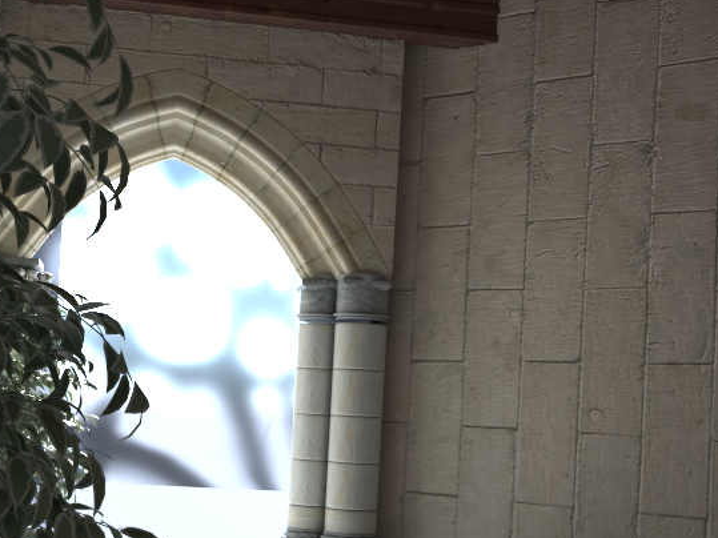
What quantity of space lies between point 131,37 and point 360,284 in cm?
161

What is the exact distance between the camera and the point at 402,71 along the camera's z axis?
6.06 m

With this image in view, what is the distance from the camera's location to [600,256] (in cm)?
554

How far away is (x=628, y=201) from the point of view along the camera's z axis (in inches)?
217

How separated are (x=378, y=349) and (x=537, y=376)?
796 millimetres

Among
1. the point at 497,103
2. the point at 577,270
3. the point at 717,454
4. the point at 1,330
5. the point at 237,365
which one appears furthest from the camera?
the point at 237,365

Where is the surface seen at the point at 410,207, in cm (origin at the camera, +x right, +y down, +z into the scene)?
(27, -31, 617)

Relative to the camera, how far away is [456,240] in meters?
5.99

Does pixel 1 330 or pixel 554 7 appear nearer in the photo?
pixel 1 330

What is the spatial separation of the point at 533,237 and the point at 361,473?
1.41m

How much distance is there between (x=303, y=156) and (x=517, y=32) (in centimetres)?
121

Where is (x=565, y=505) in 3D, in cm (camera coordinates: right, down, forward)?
(97, 110, 544)

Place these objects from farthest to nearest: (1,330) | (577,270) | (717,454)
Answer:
(577,270) > (717,454) > (1,330)

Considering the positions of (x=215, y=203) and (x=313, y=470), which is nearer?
(x=313, y=470)

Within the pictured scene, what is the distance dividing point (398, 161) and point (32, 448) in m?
4.91

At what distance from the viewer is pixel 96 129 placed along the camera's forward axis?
52.2 inches

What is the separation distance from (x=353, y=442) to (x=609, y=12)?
92.7 inches

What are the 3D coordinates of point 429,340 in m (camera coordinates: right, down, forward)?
(0.36, 0.36, 5.99)

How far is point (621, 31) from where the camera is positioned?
5.65m

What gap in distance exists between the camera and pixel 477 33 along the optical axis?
6.01 m

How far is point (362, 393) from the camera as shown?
579 centimetres

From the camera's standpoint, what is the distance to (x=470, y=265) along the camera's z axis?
5923 millimetres

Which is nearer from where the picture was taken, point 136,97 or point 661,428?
point 661,428
